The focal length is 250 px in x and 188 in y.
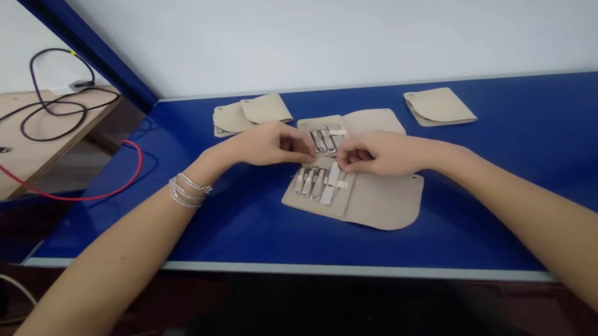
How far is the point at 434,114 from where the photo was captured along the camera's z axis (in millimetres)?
376

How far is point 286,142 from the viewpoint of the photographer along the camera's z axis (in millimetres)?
375

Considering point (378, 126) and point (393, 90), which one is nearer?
point (378, 126)

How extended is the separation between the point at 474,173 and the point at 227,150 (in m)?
0.26

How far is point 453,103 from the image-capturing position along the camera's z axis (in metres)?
0.38

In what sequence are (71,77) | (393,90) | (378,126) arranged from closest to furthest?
(378,126)
(393,90)
(71,77)

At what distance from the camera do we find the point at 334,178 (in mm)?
339

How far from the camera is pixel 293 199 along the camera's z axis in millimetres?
329

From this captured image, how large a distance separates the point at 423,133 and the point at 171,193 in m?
0.36

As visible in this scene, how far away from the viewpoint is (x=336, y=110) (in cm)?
41.4

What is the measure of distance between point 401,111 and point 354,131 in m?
0.10

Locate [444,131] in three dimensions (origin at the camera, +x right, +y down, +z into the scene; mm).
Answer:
(219, -75, 372)

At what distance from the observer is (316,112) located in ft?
1.38

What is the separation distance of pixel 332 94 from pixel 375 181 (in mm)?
242

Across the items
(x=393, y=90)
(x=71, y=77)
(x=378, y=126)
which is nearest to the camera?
(x=378, y=126)

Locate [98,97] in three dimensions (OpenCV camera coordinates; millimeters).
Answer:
(-406, -192, 489)

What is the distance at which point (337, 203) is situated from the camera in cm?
31.7

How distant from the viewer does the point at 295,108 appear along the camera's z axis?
1.422ft

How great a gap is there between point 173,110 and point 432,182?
0.59m

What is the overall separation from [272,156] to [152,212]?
0.15 m

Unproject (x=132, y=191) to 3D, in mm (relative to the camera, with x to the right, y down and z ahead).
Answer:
(-261, 45, 411)

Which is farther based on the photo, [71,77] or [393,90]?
[71,77]

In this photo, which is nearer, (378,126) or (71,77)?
(378,126)
